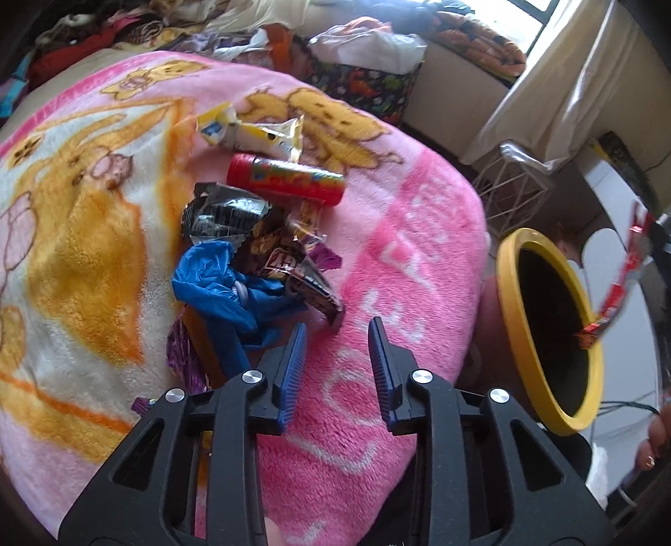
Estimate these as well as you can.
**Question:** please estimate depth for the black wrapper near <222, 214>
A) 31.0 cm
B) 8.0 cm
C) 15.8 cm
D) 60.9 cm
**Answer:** C

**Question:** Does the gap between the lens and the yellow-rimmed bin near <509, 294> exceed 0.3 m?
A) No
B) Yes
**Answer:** A

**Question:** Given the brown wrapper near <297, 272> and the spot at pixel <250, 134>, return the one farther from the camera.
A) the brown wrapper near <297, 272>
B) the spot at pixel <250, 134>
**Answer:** B

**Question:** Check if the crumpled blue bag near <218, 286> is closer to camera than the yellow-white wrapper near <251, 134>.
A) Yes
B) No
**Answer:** A

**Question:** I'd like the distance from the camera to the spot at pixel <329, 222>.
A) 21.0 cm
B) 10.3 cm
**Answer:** A

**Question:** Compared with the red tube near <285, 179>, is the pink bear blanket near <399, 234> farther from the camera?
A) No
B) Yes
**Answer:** B

